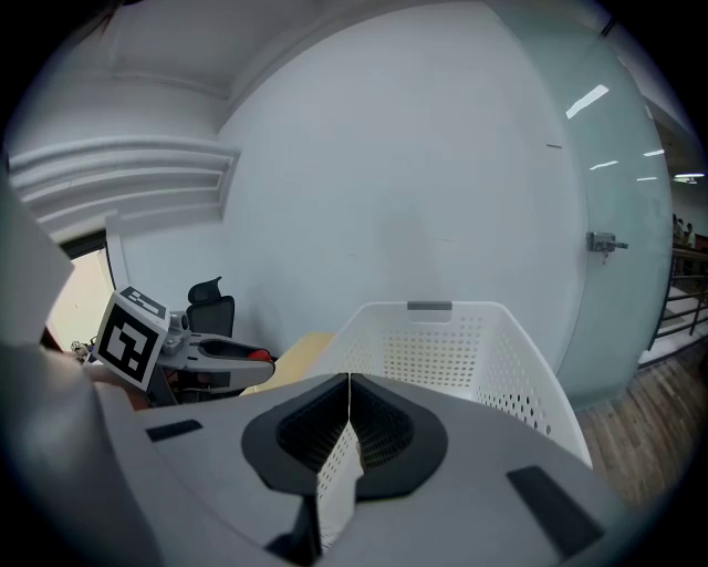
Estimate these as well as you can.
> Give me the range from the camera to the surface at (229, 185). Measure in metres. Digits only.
1.089
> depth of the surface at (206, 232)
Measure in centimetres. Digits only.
120.5
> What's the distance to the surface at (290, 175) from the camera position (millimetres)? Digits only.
838
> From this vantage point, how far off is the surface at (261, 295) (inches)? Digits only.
52.2
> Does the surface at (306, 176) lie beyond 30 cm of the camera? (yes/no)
yes
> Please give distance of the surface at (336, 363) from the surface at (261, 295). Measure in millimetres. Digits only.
1321
